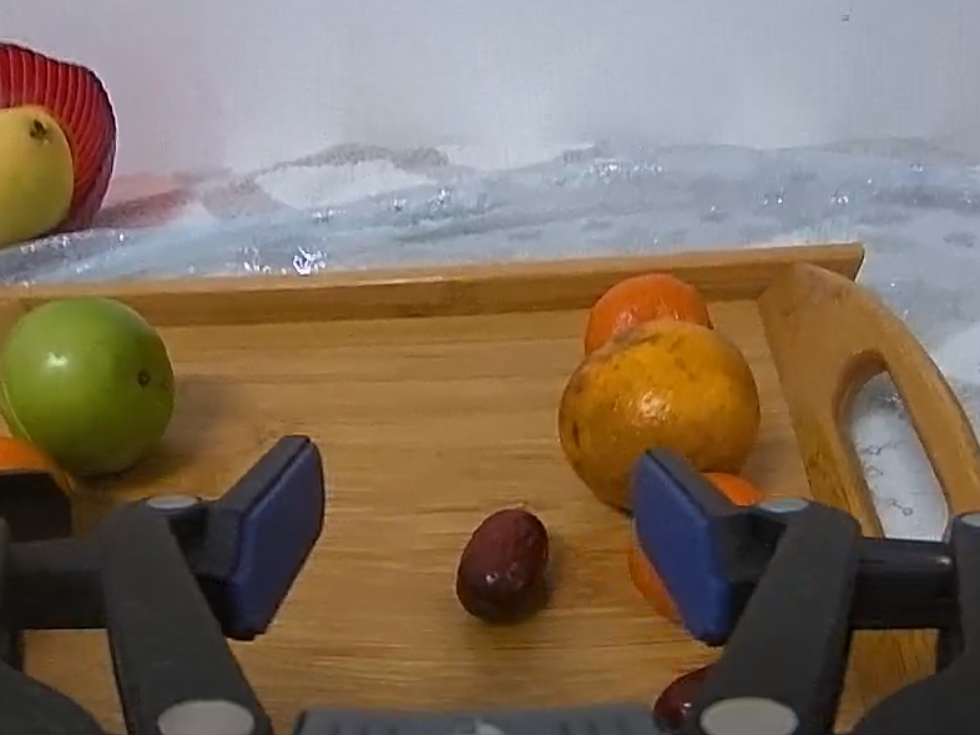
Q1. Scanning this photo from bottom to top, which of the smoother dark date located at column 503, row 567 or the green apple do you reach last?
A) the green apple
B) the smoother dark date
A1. A

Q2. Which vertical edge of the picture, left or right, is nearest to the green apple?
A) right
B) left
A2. B

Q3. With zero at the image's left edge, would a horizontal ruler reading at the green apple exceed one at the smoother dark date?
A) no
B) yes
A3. A

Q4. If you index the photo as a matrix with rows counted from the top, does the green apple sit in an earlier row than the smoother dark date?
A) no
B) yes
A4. B

